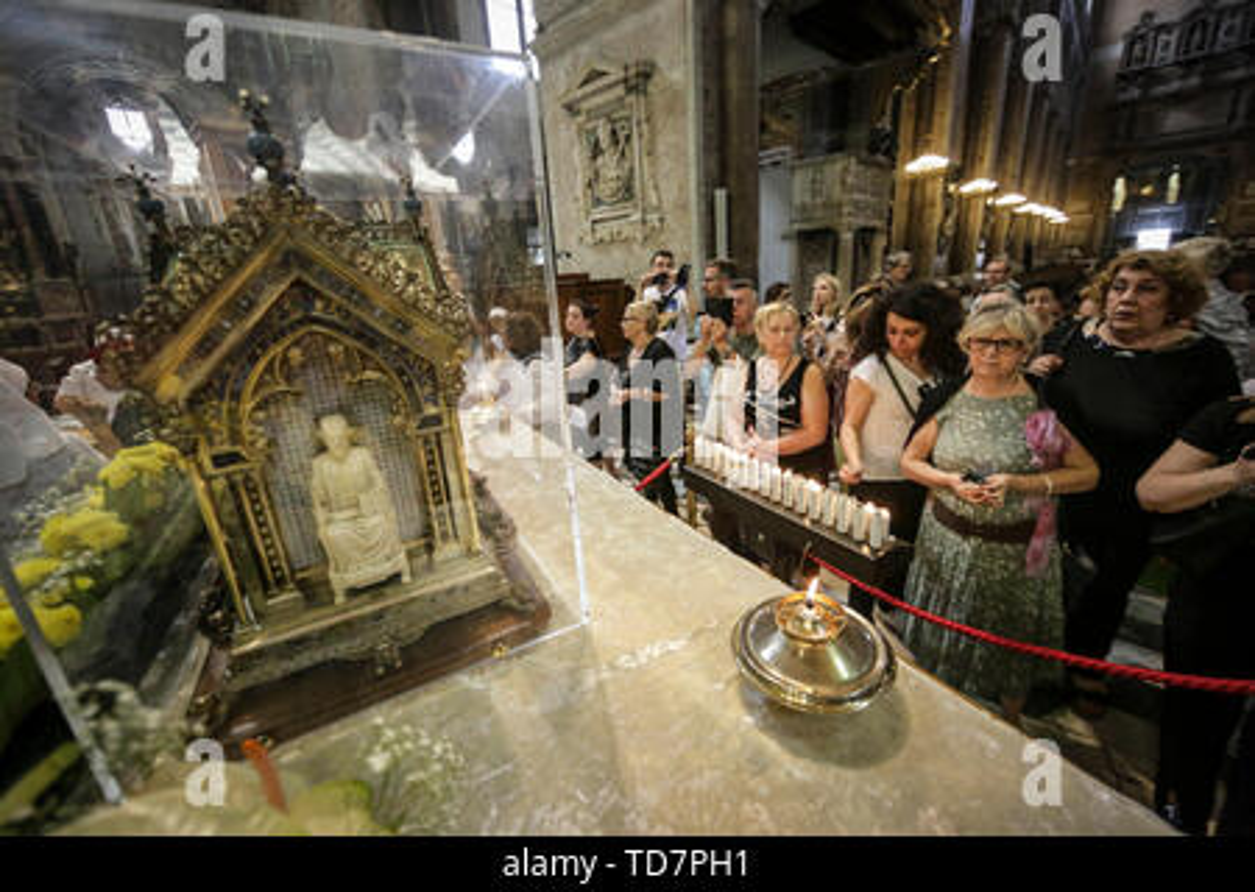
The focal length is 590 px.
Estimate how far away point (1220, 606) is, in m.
1.552
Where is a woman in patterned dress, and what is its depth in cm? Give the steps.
Position in the image: (991, 517)
Endpoints: (980, 695), (1002, 305)
Apparent size = sqrt((1002 - 980)^2 + (695 - 305)^2) = 391 px
True size ≈ 124.1 cm
Distance from the camera = focal length * true size / apparent size = 590 * 124.1 / 391 = 187.3 cm
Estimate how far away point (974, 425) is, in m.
1.843
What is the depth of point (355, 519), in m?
1.373
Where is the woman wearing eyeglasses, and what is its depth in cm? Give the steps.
Position in the image: (1128, 425)
Endpoints: (1083, 714), (1155, 252)
Apparent size = sqrt((1155 - 1083)^2 + (714 - 252)^2) = 468 px
True size ≈ 160.7 cm
Distance from the camera = focal length * true size / apparent size = 590 * 160.7 / 468 = 202.6 cm
